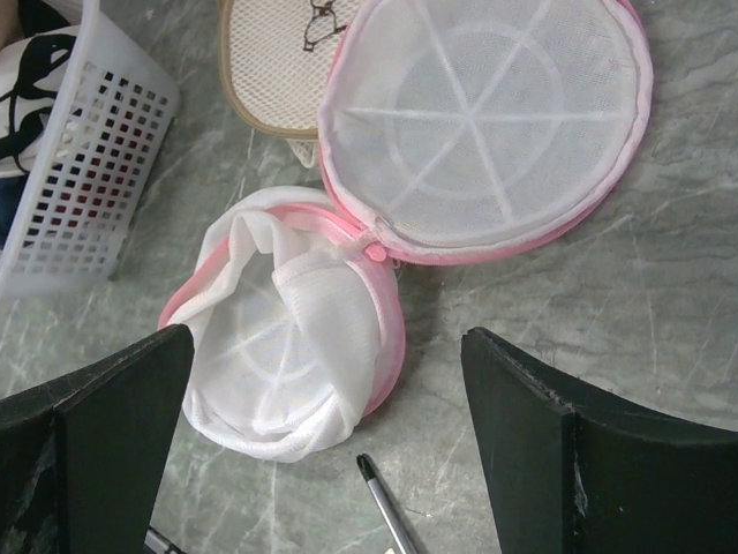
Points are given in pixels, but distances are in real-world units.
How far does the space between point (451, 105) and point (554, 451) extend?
0.22 m

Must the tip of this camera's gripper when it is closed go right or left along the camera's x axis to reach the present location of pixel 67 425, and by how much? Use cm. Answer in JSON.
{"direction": "left", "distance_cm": 3.7}

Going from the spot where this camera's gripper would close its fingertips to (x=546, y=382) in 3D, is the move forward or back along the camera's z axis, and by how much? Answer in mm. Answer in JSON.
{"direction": "back", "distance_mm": 52}

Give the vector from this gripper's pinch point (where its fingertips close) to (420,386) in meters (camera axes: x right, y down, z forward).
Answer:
(0.040, 0.040, 0.121)

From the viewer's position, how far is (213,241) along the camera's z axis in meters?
0.33

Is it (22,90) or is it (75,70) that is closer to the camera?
(75,70)

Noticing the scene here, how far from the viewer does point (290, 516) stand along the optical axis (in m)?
0.31

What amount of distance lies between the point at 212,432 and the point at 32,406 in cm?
22.2

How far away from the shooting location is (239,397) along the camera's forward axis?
0.30 m

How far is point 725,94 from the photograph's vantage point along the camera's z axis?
21.2 cm

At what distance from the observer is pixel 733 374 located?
19.9 cm

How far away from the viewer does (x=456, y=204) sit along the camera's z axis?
25.6 centimetres

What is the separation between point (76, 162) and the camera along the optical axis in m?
0.35

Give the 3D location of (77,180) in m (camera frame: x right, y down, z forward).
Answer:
(-0.216, -0.072, 0.359)

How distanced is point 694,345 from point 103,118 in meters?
0.39

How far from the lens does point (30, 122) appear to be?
0.37 meters

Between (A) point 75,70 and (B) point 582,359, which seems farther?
(A) point 75,70

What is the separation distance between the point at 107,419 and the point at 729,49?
10.36 inches

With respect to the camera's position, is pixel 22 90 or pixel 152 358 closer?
pixel 152 358

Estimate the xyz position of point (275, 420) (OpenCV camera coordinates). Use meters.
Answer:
(-0.054, 0.081, 0.282)

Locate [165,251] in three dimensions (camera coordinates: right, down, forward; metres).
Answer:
(-0.169, -0.022, 0.407)

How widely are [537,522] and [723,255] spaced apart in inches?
6.58

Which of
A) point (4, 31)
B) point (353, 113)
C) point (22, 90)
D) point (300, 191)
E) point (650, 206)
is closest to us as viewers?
point (650, 206)

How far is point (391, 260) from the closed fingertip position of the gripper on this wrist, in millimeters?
118

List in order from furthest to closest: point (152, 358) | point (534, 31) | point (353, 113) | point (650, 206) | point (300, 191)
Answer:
point (300, 191) → point (353, 113) → point (534, 31) → point (650, 206) → point (152, 358)

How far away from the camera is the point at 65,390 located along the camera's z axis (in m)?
0.09

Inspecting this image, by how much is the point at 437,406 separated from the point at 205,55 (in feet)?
1.11
